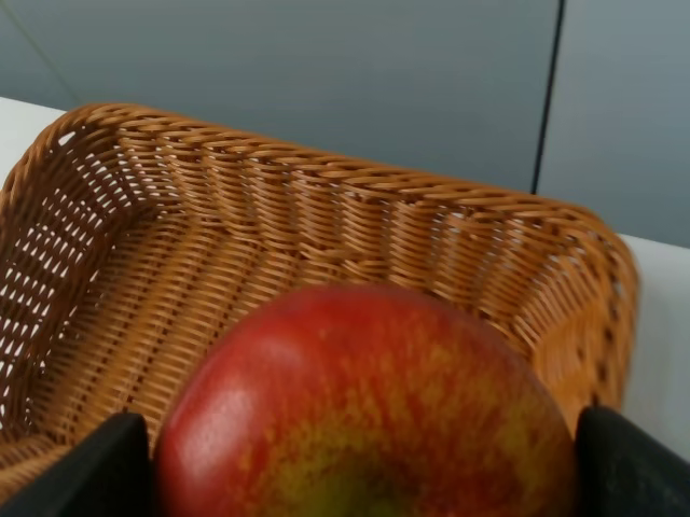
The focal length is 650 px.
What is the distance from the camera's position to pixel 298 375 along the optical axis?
0.095m

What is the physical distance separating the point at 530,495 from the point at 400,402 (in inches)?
0.97

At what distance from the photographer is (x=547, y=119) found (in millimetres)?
490

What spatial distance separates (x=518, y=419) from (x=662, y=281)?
11.12 inches

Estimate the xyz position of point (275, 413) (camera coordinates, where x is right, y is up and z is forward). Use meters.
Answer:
(-0.010, -0.022, 0.094)

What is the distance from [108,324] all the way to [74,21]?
366mm

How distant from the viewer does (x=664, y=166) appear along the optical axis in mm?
484

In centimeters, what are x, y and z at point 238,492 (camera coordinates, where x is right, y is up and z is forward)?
(-1.5, -3.3, 9.2)

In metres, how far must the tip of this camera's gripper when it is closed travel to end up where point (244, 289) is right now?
0.246

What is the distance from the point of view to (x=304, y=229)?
34.8cm

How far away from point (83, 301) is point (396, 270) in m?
0.178

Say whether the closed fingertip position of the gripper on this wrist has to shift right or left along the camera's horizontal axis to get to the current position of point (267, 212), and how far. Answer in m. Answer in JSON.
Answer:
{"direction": "left", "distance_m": 0.045}

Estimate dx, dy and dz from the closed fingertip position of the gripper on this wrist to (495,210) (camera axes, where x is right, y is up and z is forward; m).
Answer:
(0.062, 0.051, 0.167)

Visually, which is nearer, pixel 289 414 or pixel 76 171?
pixel 289 414

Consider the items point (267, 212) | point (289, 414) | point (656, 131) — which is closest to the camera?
point (289, 414)

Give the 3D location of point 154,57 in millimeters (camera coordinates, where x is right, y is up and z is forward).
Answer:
(-178, 187, 611)

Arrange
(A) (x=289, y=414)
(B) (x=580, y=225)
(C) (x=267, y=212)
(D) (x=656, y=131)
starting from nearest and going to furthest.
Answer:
1. (A) (x=289, y=414)
2. (B) (x=580, y=225)
3. (C) (x=267, y=212)
4. (D) (x=656, y=131)

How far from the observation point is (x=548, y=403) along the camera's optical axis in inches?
4.17

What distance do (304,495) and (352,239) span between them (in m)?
0.247

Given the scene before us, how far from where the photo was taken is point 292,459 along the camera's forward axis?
9.3cm

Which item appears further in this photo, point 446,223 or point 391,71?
point 391,71

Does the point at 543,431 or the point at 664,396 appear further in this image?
the point at 664,396

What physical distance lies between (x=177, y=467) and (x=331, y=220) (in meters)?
0.242

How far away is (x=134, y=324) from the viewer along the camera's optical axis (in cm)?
36.0

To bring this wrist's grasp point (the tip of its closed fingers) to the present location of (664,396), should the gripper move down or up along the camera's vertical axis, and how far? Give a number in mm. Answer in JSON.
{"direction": "down", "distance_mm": 33}

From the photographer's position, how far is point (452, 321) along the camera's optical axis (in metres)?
0.104

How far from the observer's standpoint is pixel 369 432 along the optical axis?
0.094 meters
